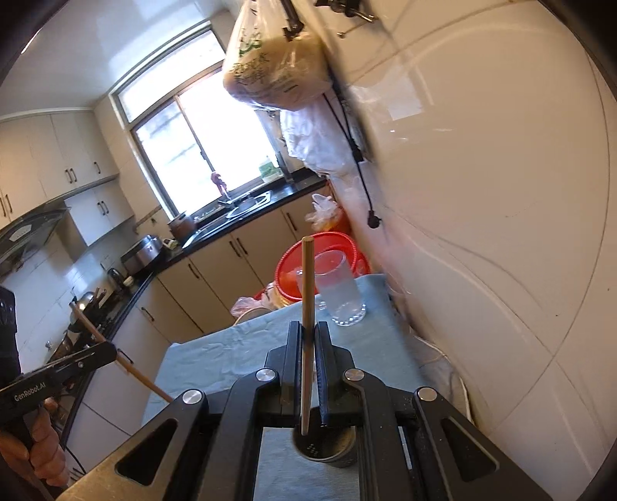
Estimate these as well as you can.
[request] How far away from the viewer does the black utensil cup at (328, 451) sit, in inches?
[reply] 10.6
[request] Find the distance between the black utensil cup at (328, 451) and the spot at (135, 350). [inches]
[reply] 53.3
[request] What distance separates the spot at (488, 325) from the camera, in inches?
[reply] 10.2
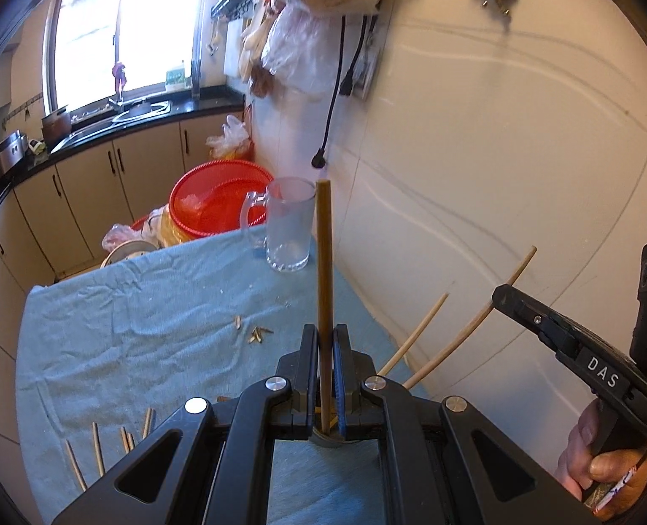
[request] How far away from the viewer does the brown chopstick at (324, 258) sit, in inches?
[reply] 3.8
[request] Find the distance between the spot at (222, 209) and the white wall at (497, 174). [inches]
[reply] 31.2
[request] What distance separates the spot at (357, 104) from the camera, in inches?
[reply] 18.0
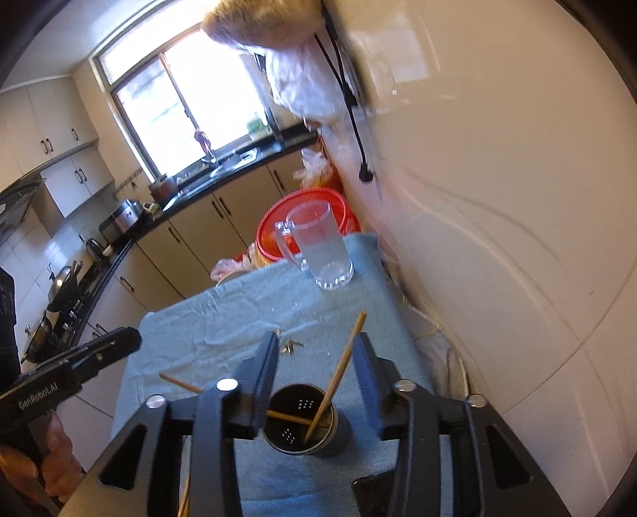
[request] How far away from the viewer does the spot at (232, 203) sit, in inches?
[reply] 54.9
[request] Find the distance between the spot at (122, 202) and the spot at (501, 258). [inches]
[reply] 98.5
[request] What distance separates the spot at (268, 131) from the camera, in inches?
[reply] 63.4
